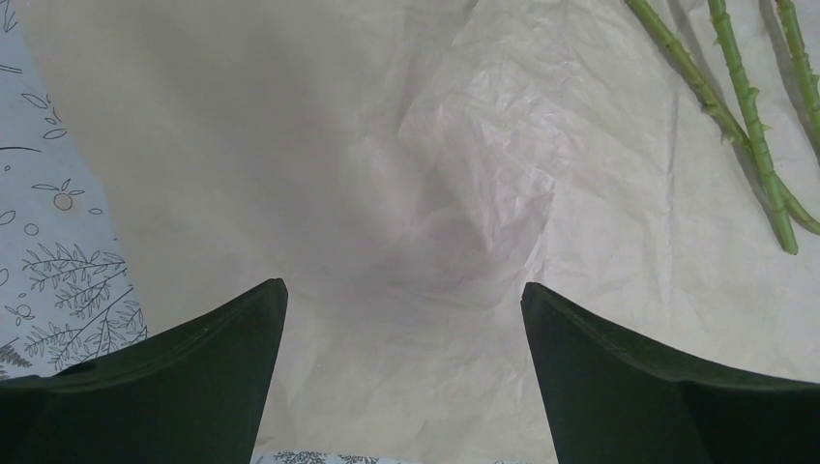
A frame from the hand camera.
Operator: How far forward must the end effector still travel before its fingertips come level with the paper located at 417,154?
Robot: 0.061 m
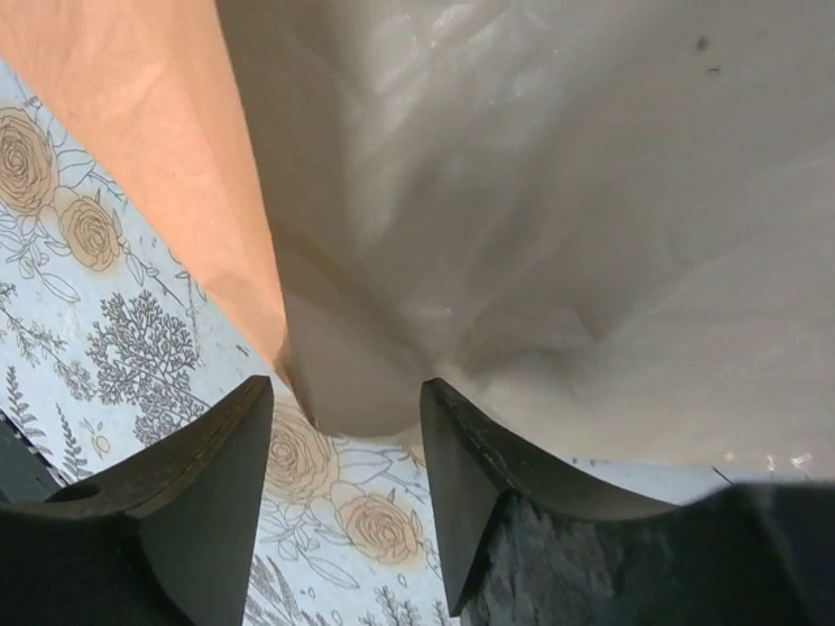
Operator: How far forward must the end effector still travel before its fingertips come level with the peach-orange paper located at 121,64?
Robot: 0.091 m
